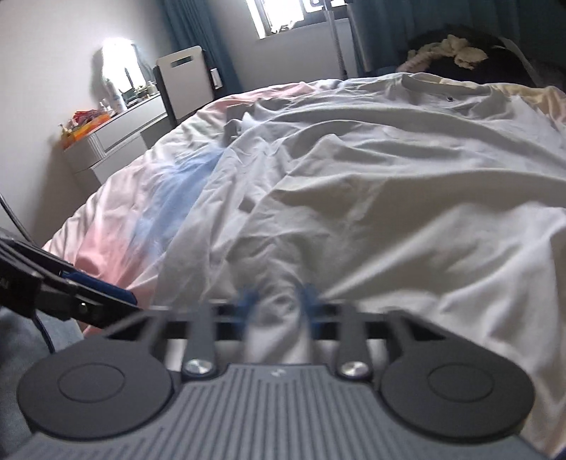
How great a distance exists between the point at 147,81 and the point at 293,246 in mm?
2041

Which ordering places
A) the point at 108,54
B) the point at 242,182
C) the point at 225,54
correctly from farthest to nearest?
the point at 225,54
the point at 108,54
the point at 242,182

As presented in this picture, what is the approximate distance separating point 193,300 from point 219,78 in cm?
194.0

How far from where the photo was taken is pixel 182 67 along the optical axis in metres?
1.089

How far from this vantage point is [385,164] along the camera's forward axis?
9.61 inches

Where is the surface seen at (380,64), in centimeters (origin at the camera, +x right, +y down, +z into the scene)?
(60.0, -93.7, 121.0)

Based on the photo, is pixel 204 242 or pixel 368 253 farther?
pixel 204 242

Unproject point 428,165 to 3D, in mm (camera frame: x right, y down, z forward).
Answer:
(153, -63, 227)

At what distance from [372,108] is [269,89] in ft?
1.108

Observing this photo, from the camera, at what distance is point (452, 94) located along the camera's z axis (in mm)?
363

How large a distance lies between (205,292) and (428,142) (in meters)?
0.279

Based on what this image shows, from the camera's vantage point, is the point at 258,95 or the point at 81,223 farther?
the point at 258,95

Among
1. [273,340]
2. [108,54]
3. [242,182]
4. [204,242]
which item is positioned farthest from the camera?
[108,54]

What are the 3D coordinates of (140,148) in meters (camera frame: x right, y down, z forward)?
(-0.716, -0.426, 1.229)

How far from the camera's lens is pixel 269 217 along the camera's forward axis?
0.205m

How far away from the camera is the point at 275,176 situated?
0.892ft

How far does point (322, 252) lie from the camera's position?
0.582 feet

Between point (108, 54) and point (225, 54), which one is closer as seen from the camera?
point (108, 54)

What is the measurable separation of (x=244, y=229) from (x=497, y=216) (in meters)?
0.195

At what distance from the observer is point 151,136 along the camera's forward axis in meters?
1.278

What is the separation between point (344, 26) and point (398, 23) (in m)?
0.342

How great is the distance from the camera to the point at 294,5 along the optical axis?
52.55 inches

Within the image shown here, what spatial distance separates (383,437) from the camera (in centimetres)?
3.6
